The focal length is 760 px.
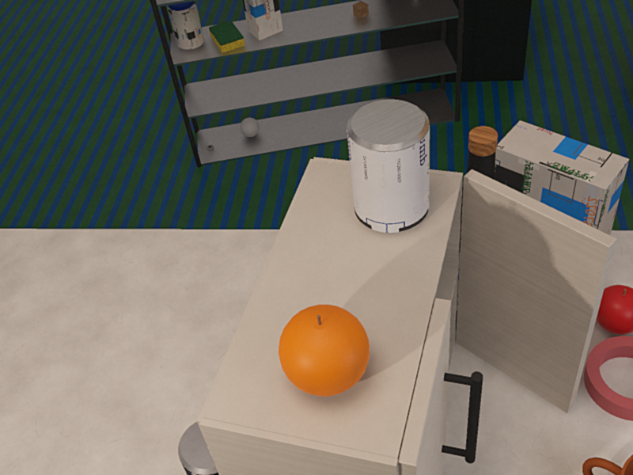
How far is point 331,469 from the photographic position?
60.1cm

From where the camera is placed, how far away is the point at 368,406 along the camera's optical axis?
0.61 metres

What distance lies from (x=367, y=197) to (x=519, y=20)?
1776mm

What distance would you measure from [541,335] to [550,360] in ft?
0.12

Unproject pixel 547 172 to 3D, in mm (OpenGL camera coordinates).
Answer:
(279, 78, -916)

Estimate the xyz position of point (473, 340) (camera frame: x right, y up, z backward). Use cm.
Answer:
(19.8, -13.0, -95.6)

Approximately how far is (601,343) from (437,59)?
4.771 ft

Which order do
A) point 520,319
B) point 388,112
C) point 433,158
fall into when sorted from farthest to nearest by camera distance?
1. point 433,158
2. point 520,319
3. point 388,112

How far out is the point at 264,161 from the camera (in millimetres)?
2280

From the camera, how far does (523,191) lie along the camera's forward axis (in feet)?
3.16

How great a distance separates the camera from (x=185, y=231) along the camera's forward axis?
119.1 centimetres

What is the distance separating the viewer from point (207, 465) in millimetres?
773

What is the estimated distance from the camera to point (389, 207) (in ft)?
2.32

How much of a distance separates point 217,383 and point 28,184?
1.89 meters

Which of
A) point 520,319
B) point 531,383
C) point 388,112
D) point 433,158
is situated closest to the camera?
point 388,112

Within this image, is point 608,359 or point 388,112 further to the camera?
point 608,359

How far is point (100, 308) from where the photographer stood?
1098 mm

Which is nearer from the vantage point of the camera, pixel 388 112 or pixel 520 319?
pixel 388 112

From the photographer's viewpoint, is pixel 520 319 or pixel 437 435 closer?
pixel 437 435

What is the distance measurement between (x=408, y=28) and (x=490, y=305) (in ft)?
5.32

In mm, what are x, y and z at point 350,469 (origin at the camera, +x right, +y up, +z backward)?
(26, -181, -593)

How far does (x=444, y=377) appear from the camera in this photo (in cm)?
70.5

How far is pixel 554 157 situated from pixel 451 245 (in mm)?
184
